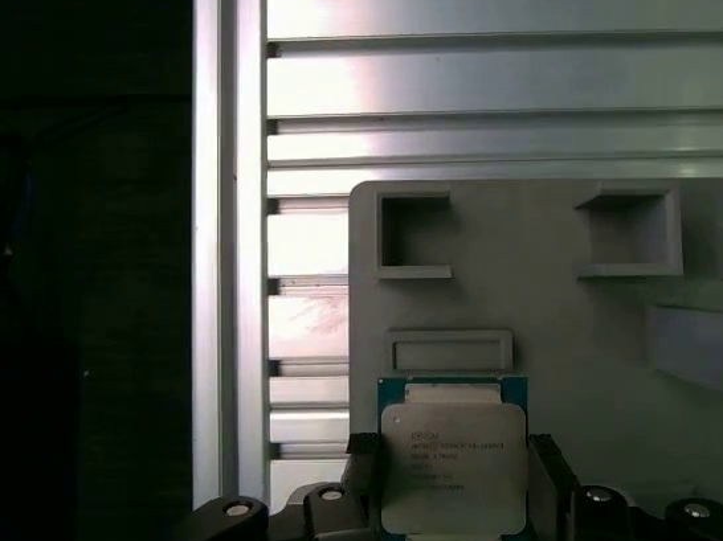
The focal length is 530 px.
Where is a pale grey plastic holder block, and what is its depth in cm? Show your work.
Pixel: (633, 427)
Edges: (581, 180), (581, 475)
Apparent size = 475 - 180 = 295 px
Real size ≈ 14.0 cm
Depth = focal length * real size / apparent size = 530 * 14.0 / 295 = 25.2 cm
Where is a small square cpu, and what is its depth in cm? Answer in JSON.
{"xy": [454, 433], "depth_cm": 15.1}
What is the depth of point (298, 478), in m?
0.25
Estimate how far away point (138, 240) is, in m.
1.10
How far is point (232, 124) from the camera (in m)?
0.27
